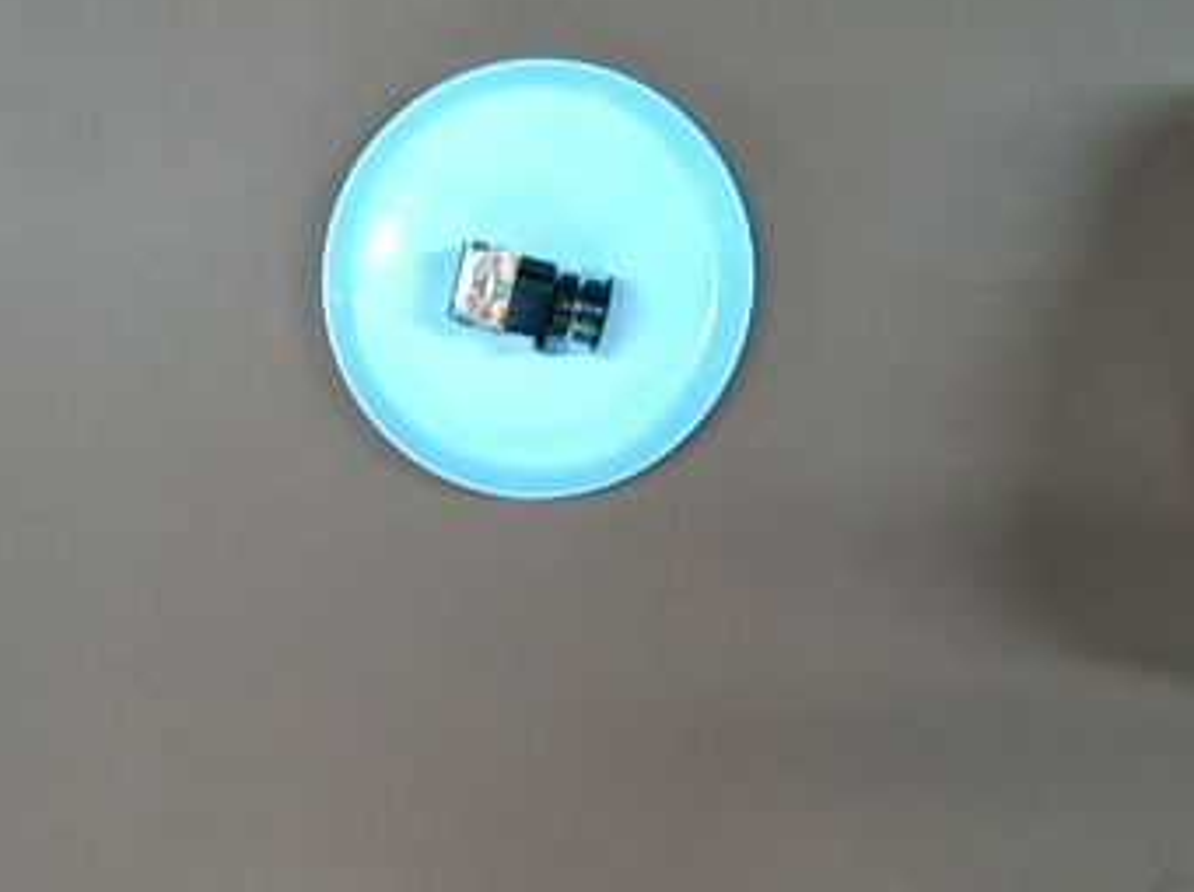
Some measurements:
(1) width of the light blue plate at pixel (411, 397)? (in meters) Round it.
Solution: 0.19 m
(2) Range to the orange switch at pixel (533, 292)? (in meters) Round it.
Solution: 0.57 m
